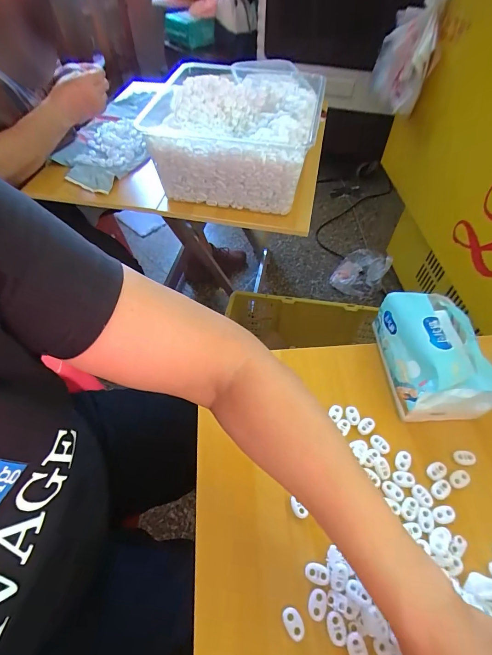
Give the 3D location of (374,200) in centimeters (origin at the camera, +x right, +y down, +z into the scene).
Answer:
(56.3, -55.9, 143.7)

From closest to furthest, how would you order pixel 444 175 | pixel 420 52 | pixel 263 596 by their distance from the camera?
pixel 263 596
pixel 420 52
pixel 444 175

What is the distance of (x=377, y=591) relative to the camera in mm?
231

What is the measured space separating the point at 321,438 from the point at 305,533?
0.466 ft

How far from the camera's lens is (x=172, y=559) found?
43.2cm

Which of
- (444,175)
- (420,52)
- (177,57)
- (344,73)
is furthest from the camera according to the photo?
(177,57)

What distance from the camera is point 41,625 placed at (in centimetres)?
36.2

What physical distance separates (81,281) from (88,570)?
397 mm

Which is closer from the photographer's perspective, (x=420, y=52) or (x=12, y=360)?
(x=12, y=360)

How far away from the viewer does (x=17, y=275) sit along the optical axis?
0.175 m

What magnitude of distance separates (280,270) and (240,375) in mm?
1038

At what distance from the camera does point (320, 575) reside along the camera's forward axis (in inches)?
11.93

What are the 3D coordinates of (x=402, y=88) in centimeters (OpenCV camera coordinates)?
(40.7, -62.2, 85.2)

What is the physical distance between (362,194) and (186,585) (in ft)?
4.982

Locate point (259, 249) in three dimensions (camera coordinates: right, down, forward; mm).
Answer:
(55, -316, 1329)

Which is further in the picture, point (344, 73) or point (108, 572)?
point (344, 73)

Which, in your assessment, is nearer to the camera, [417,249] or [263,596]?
[263,596]

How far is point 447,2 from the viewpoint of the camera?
707 mm

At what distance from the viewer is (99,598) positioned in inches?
15.46

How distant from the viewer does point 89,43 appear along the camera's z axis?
4.936 ft

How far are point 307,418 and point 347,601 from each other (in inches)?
7.15

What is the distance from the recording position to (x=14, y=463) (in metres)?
0.205

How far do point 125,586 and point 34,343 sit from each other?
0.373 m
